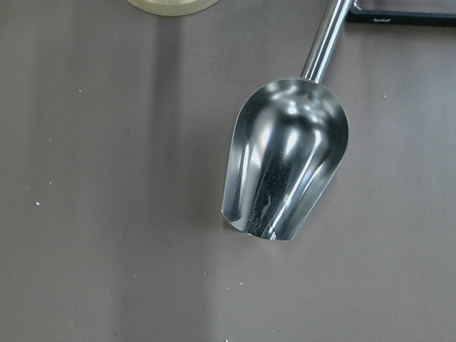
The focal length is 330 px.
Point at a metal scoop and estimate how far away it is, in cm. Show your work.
Pixel: (288, 167)
Opposite edges: (244, 105), (347, 128)
Apparent size = sqrt((347 - 244)^2 + (128 - 105)^2) = 106 px
Real size: about 9.3 cm
Distance from the camera = focal length * real size / apparent size = 330 * 9.3 / 106 = 29.0 cm
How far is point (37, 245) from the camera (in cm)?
32.2
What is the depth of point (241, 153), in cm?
30.0
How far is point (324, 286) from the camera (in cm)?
31.0
